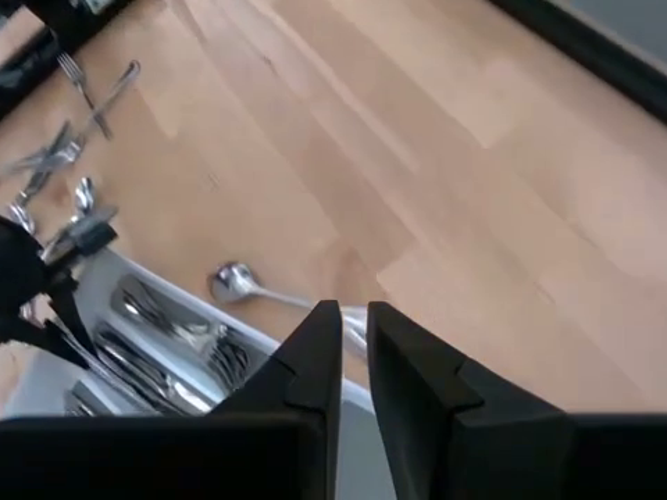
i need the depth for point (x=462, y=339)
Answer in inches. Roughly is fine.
About 14 in from the camera.
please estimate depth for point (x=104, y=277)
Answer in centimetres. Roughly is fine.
Point (x=104, y=277) sits about 44 cm away.
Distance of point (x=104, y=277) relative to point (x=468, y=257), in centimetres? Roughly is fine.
About 34 cm apart.
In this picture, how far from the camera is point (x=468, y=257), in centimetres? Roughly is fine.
The depth is 36 cm.
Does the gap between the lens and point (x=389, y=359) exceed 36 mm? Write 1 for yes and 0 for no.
1
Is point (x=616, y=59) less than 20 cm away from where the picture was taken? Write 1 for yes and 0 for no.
0
